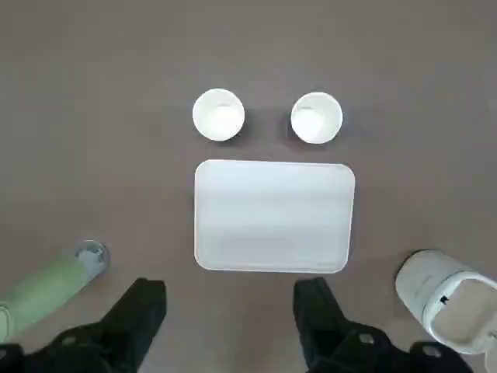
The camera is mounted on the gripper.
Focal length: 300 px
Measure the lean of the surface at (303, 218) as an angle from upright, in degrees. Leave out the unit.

89

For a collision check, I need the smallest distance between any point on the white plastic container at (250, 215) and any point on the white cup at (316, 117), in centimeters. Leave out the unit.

3.8

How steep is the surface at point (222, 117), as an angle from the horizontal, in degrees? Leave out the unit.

11

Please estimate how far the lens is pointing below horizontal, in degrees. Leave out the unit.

82

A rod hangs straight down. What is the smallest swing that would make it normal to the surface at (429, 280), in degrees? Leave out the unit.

90

